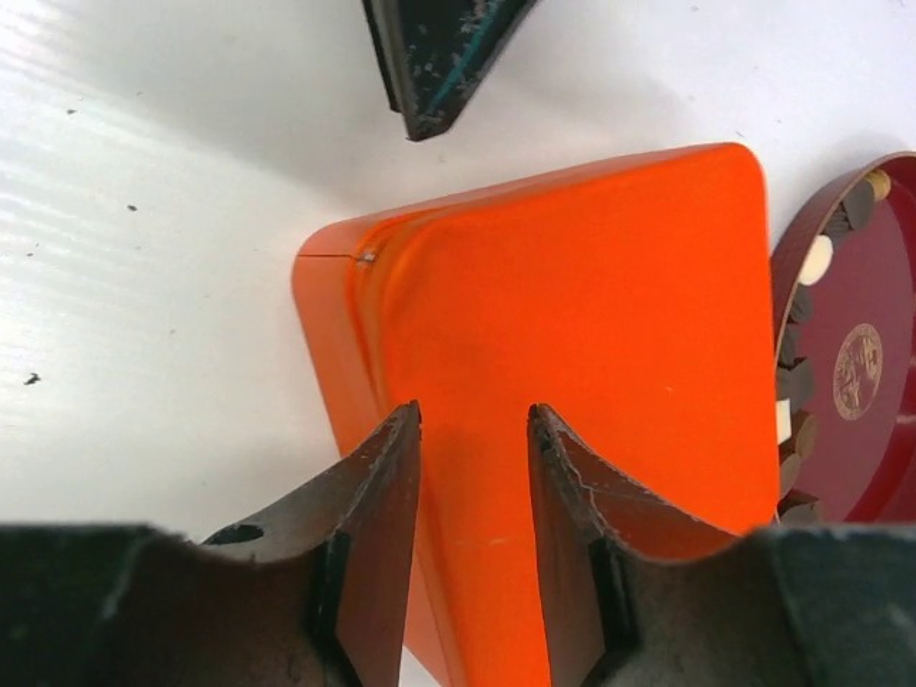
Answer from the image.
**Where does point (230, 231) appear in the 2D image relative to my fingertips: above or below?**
In the 2D image, point (230, 231) is above the fingertips.

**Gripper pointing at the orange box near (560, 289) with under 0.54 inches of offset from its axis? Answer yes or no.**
No.

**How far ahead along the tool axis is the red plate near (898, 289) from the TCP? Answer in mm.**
Still 243 millimeters.

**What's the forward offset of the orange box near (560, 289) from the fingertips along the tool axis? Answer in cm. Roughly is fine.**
That'd be 6 centimeters.

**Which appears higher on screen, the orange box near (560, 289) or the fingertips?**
The orange box near (560, 289) is higher in the photo.

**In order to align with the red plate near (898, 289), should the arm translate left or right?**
Right, that's it.

